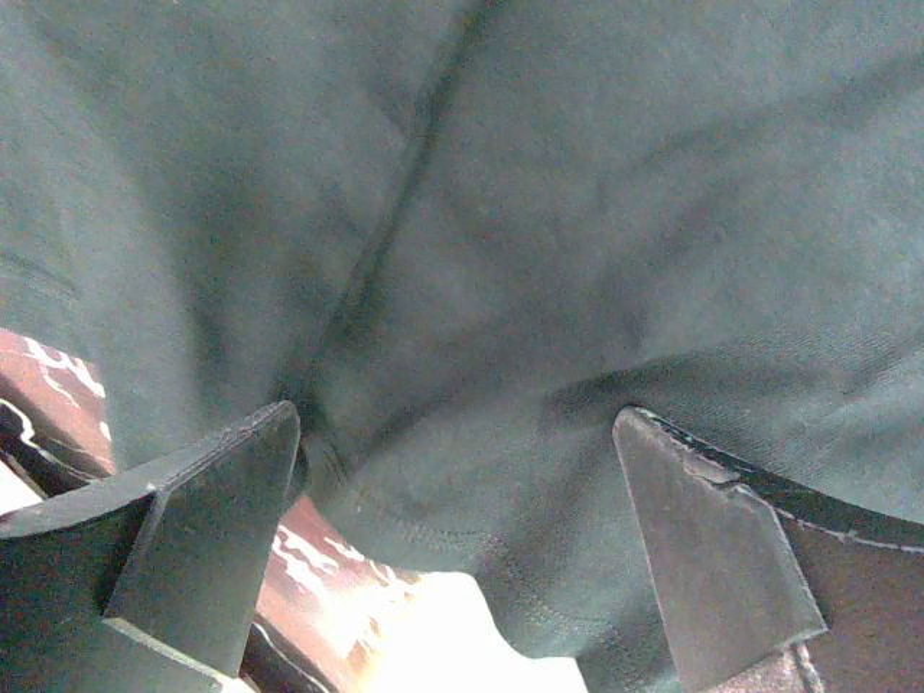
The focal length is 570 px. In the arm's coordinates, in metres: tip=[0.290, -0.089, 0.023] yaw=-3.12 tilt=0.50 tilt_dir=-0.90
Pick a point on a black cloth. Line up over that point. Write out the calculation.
Black cloth: at (459, 227)
Spot straight below the gripper: (466, 409)
Gap right in the image ≈ -0.003 m
Gap up in the image ≈ 0.050 m
Image right, in the arm's axes = (cos(yaw), sin(yaw)) = (cos(-3.12), sin(-3.12)) = (-1.000, -0.022)
Image up, in the arm's axes = (-sin(yaw), cos(yaw)) = (0.022, -1.000)
Move = gap right × image right + gap up × image up = -0.003 × (-1.000, -0.022) + 0.050 × (0.022, -1.000) = (0.004, -0.050) m
Target = tip + move = (0.290, -0.089) + (0.004, -0.050) = (0.294, -0.139) m
Length of the move = √(0.004² + (-0.050)²) = 0.050 m
Already lined up (within 0.02 m)? 0.050 ≥ 0.02, so no
